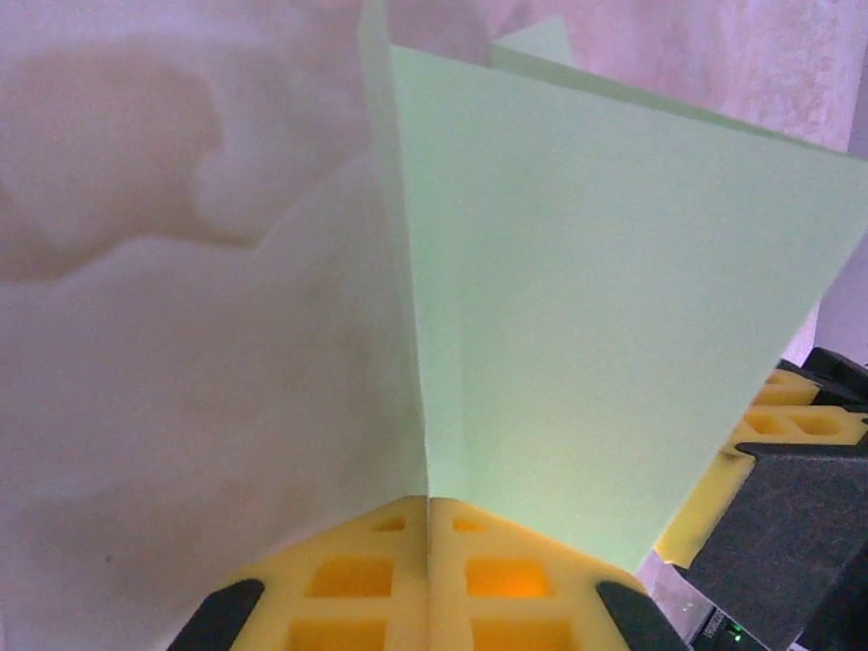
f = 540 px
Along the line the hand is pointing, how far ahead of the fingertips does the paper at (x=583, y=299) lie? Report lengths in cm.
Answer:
1.2 centimetres.
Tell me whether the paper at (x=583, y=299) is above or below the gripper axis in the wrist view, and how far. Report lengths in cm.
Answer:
Up by 3.8 centimetres.
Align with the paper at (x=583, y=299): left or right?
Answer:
Right.
